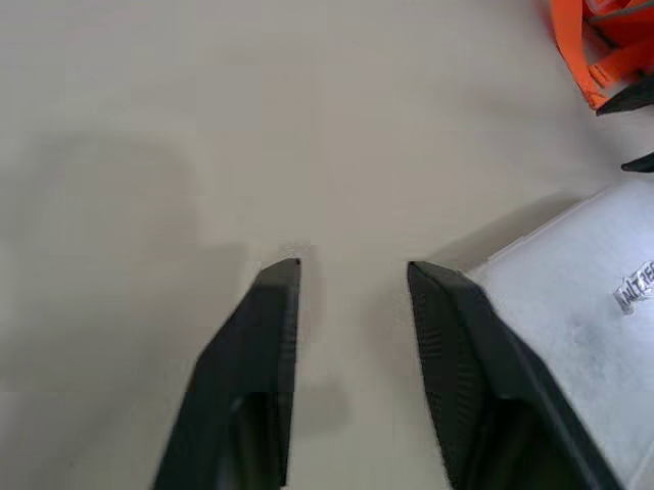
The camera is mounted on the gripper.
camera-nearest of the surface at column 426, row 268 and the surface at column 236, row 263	the surface at column 426, row 268
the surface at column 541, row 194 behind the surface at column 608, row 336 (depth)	6.9 centimetres
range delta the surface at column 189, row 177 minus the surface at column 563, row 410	8.3 centimetres
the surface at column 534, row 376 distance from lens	6.3 centimetres
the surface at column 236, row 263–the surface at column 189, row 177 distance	3.8 centimetres
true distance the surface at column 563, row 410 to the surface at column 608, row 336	11.4 centimetres
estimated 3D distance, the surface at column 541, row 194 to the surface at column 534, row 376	18.5 centimetres
